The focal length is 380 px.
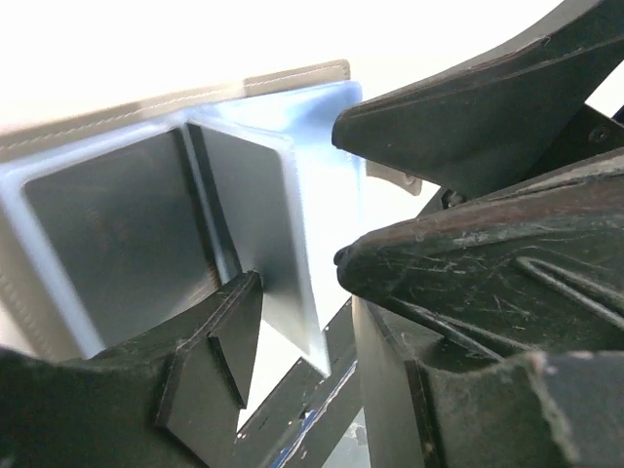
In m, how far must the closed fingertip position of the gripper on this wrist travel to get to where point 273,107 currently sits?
0.073

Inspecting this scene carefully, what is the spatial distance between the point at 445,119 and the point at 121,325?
0.138 m

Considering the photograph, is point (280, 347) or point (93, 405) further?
point (280, 347)

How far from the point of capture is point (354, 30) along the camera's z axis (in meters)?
0.196

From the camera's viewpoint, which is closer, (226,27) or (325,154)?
(226,27)

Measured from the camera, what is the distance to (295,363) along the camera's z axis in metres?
0.250

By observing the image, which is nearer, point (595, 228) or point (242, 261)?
point (595, 228)

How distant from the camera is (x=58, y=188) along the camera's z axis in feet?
0.370

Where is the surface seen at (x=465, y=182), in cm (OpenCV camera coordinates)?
(5.9, -2.2, 15.1)

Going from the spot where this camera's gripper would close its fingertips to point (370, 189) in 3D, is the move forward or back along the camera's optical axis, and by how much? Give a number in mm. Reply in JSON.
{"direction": "forward", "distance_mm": 103}

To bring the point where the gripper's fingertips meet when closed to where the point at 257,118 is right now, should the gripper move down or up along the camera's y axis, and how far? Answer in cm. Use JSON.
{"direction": "up", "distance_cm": 6.5}

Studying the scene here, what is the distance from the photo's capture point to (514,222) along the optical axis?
6.8cm

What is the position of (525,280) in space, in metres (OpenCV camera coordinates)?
(0.041, 0.008, 0.074)

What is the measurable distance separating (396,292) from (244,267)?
96mm

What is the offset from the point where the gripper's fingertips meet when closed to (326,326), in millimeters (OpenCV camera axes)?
(11, 45, 116)

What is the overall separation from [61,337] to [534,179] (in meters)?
0.147

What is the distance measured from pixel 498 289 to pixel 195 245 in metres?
0.114

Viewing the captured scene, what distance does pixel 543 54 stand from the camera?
0.400 feet

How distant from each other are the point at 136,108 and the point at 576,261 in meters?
0.130

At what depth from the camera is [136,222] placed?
131 millimetres

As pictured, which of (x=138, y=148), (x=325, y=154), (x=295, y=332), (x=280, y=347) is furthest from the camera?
(x=280, y=347)

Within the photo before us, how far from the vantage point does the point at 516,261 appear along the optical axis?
72 mm

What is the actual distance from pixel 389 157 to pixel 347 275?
0.077 metres

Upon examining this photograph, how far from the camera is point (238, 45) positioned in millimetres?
148

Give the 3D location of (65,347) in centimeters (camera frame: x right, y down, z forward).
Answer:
(-8.6, 3.8, 12.9)

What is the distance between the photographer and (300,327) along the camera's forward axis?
143 millimetres

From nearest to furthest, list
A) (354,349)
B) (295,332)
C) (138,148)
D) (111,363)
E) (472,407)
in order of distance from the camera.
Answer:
(472,407) < (111,363) < (138,148) < (295,332) < (354,349)
